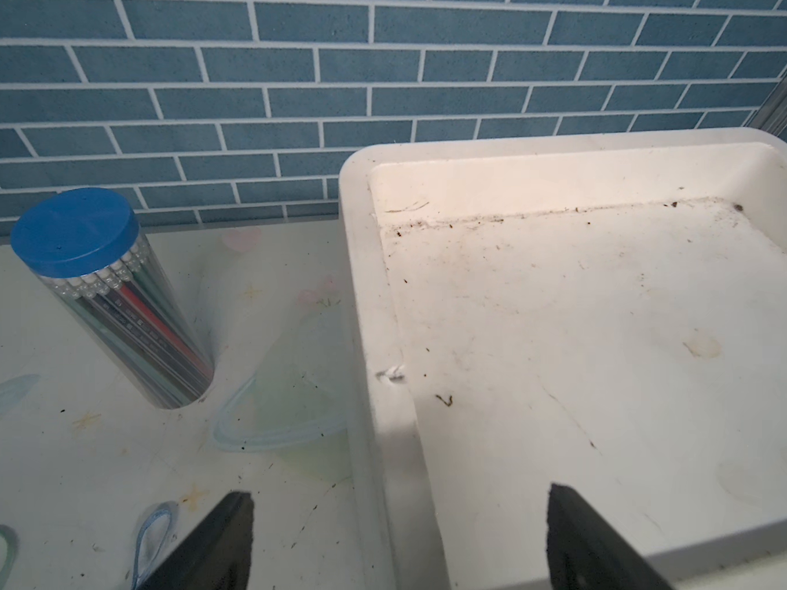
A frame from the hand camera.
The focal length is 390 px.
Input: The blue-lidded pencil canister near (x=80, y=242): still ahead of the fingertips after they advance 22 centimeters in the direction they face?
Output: nope
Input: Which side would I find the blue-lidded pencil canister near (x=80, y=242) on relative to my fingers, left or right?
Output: left
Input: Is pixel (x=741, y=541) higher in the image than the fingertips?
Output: nope
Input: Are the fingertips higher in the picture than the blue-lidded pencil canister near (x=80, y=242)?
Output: nope
